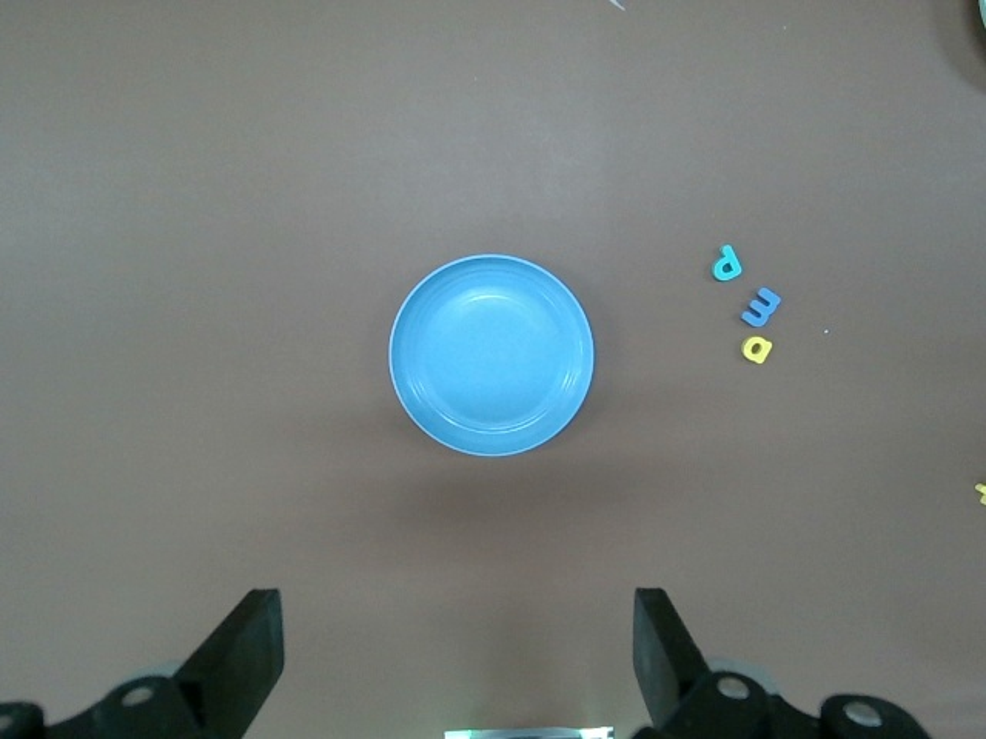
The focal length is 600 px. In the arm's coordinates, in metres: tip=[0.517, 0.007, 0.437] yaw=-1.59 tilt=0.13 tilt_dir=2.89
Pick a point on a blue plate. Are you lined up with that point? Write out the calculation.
Blue plate: pixel (490, 337)
Where the gripper would land: (500, 343)
Error right in the image ~ -0.009 m
Error up in the image ~ 0.006 m
Image right, in the arm's axes = (cos(yaw), sin(yaw)) = (cos(-1.59), sin(-1.59)) = (-0.019, -1.000)
Image up, in the arm's axes = (-sin(yaw), cos(yaw)) = (1.000, -0.019)
Move = error right * image right + error up * image up = -0.009 * (-0.019, -1.000) + 0.006 * (1.000, -0.019) = (0.006, 0.009) m
Goal = tip + move = (0.517, 0.007) + (0.006, 0.009) = (0.523, 0.016) m
Length of the move = sqrt(0.006**2 + 0.009**2) = 0.011 m
Lined up (within 0.02 m)? 0.011 < 0.02, so yes
